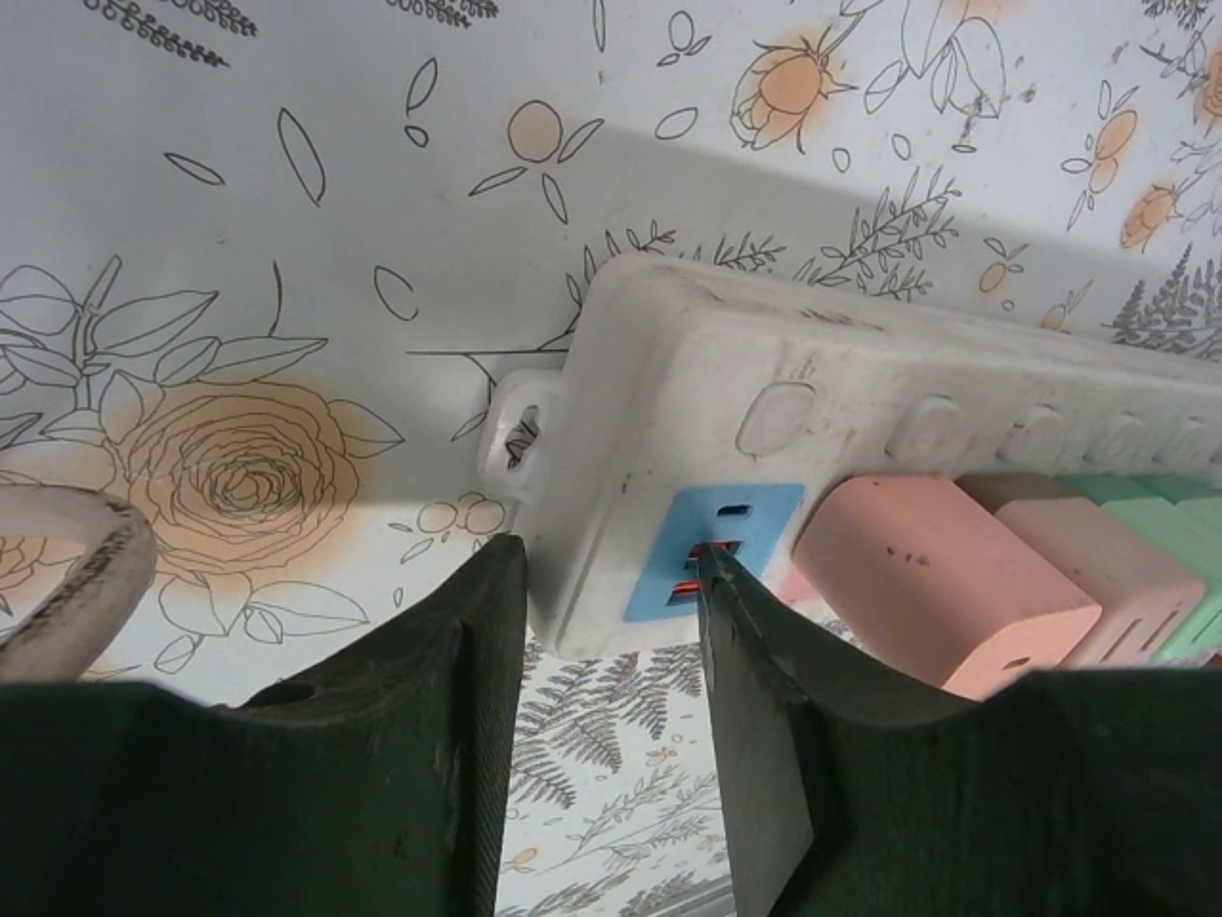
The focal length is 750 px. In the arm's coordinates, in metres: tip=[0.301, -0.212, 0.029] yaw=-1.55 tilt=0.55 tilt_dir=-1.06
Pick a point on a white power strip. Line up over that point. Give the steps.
White power strip: at (718, 396)
Going straight down, the gripper lands at: (610, 554)
Error right in the image ≈ 0.016 m
Error up in the image ≈ 0.038 m
Image right, in the arm's axes = (cos(yaw), sin(yaw)) = (cos(-1.55), sin(-1.55)) = (0.021, -1.000)
Image up, in the arm's axes = (-sin(yaw), cos(yaw)) = (1.000, 0.021)
Move = error right * image right + error up * image up = 0.016 * (0.021, -1.000) + 0.038 * (1.000, 0.021) = (0.038, -0.015) m
New position = tip + move = (0.301, -0.212) + (0.038, -0.015) = (0.339, -0.227) m
Length of the move = sqrt(0.038^2 + (-0.015)^2) = 0.041 m
Lined up to begin with (within 0.02 m)? 0.041 >= 0.02, so no
